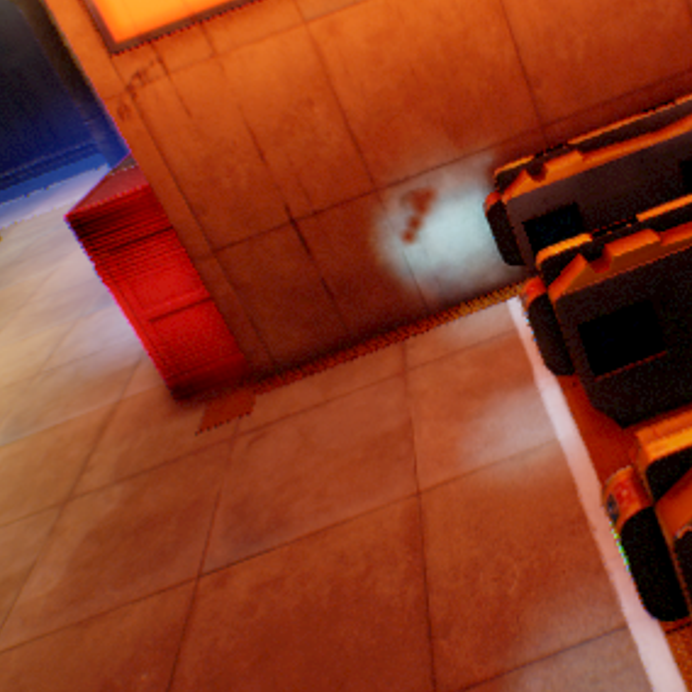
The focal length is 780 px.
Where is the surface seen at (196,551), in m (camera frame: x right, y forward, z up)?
(-0.94, 5.85, -1.34)

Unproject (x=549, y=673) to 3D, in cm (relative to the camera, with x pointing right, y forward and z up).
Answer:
(98, 379, -151)

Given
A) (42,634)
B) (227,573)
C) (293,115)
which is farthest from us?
(293,115)

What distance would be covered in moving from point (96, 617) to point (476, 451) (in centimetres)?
268

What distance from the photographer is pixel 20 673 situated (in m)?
5.63

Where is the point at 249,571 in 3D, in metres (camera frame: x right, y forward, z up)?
(-0.54, 5.41, -1.38)

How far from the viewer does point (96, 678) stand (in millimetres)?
5262

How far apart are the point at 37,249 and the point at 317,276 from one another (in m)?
11.0

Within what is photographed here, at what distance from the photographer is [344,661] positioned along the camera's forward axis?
4.45 metres

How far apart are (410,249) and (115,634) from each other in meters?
3.55

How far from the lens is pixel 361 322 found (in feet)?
23.9

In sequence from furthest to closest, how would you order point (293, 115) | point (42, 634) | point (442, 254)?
point (442, 254)
point (293, 115)
point (42, 634)

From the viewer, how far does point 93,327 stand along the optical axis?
10900 mm

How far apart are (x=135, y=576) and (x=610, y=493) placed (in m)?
3.80

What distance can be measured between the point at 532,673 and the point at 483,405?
2194mm

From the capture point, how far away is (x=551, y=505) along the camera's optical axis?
462cm

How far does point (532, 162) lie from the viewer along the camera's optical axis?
5995mm

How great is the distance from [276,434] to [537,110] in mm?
3438

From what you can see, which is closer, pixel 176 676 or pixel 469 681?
pixel 469 681

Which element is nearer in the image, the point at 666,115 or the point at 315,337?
the point at 666,115

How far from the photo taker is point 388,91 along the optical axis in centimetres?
622

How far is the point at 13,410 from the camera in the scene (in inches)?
376

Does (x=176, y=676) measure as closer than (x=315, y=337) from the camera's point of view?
Yes
